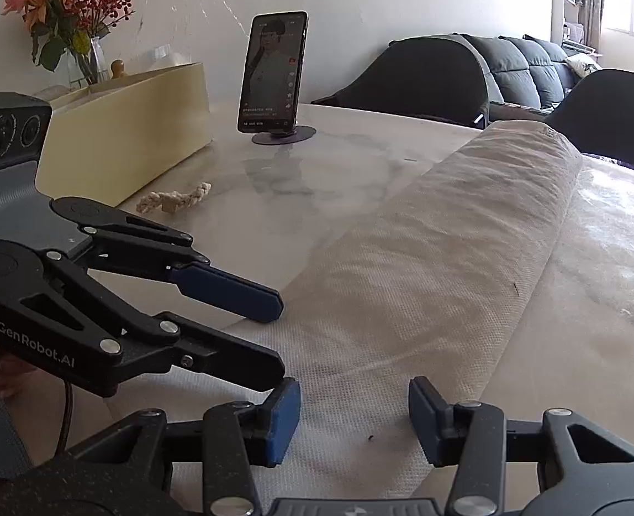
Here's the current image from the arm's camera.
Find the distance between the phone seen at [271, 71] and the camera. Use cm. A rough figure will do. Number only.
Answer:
48
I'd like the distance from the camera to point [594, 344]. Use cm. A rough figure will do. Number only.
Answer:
19
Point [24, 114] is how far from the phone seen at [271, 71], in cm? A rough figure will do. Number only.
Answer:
37
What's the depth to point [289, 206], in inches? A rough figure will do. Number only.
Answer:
14
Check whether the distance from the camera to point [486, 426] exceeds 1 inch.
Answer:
yes
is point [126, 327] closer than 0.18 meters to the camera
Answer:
yes
